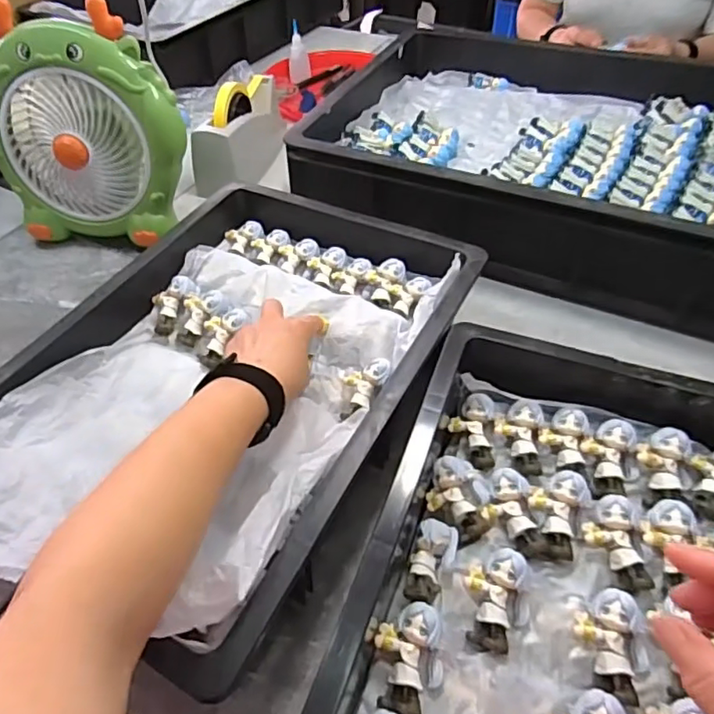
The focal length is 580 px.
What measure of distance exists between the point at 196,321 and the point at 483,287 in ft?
1.10

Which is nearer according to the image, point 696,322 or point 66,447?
point 66,447

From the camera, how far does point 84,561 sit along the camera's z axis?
0.25 meters

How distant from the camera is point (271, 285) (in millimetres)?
588

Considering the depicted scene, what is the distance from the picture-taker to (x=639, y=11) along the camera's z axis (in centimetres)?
110.3

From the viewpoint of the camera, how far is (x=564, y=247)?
62.8 centimetres

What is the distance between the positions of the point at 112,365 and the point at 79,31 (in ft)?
1.17

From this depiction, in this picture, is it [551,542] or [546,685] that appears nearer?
[546,685]

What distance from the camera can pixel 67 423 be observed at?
486 mm

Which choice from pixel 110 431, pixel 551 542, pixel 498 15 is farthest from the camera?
pixel 498 15

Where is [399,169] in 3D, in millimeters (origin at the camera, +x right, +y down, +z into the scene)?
(46, -209, 641)

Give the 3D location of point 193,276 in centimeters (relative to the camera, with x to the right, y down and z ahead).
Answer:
(-17.5, -8.6, 60.2)

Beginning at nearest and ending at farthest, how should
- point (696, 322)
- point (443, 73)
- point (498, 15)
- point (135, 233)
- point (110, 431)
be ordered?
point (110, 431)
point (696, 322)
point (135, 233)
point (443, 73)
point (498, 15)

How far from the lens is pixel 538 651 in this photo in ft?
1.30

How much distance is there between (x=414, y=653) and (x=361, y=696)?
0.04 m

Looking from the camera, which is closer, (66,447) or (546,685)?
(546,685)

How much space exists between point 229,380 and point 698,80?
0.73 m

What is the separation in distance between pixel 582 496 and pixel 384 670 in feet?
0.60

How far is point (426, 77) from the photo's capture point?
90.6 centimetres

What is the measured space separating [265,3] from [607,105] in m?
0.66

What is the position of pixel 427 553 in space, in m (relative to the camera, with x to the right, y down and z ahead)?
(0.048, 0.138, 0.430)

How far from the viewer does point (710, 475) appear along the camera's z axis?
0.47m

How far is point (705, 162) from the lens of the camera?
682mm
